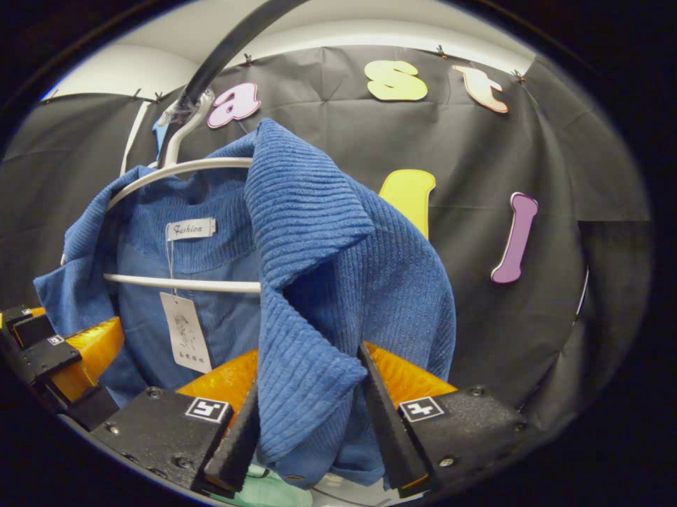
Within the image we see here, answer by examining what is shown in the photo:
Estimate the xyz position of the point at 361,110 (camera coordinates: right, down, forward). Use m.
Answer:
(0.081, -0.482, 0.546)

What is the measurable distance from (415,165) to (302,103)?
0.407 m

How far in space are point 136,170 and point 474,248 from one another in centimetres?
68.1

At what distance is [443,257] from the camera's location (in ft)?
1.786

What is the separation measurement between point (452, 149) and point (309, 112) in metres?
0.435

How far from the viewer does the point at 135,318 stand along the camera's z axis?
5.94 inches

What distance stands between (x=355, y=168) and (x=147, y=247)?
1.701ft

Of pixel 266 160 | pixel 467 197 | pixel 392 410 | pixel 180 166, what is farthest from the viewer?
pixel 467 197

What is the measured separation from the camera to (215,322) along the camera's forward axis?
0.503ft

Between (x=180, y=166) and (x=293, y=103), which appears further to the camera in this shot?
(x=293, y=103)

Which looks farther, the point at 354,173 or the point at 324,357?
the point at 354,173

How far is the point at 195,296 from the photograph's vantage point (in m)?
0.148

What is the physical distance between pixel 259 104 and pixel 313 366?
2.654 ft

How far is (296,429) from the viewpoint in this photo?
0.057 metres

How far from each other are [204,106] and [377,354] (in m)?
0.237

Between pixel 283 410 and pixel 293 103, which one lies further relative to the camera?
pixel 293 103

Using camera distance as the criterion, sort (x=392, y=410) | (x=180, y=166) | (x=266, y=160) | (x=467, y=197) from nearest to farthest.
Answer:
(x=392, y=410) < (x=266, y=160) < (x=180, y=166) < (x=467, y=197)

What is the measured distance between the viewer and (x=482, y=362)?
22.60 inches

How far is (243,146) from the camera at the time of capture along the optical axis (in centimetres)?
11.9

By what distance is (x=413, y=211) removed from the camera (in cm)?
53.8

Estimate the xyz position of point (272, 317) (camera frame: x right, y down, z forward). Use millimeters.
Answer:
(-25, 28, 81)

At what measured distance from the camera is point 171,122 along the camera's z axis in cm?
13.0

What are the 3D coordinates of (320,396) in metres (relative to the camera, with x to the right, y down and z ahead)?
(-0.005, 0.058, 0.065)
